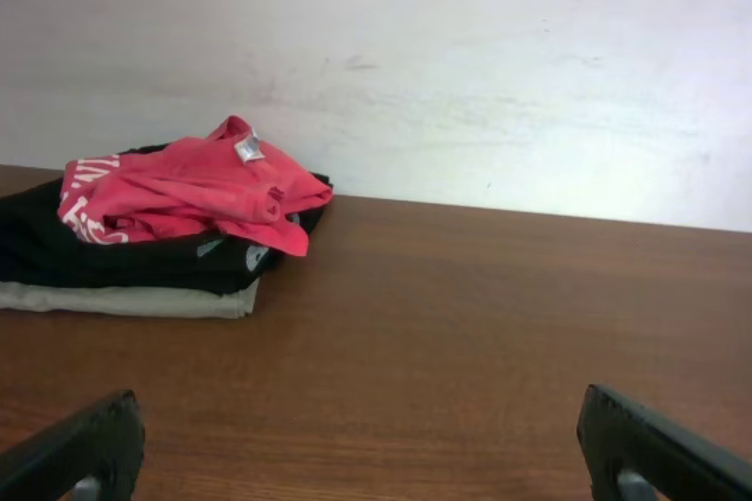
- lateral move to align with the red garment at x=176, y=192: 0.17 meters left.
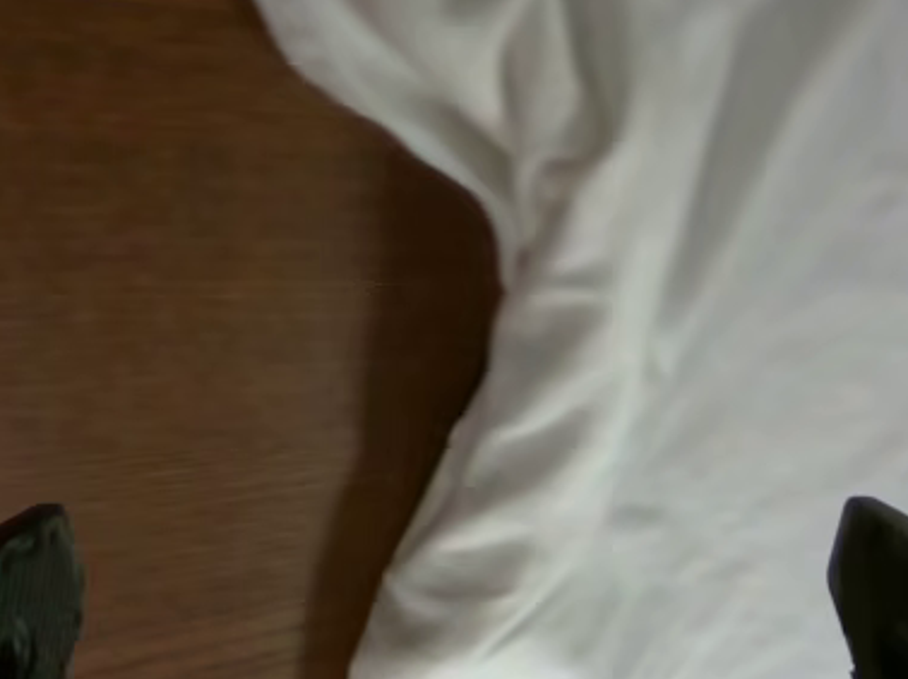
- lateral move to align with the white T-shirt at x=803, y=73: 0.08 meters right.
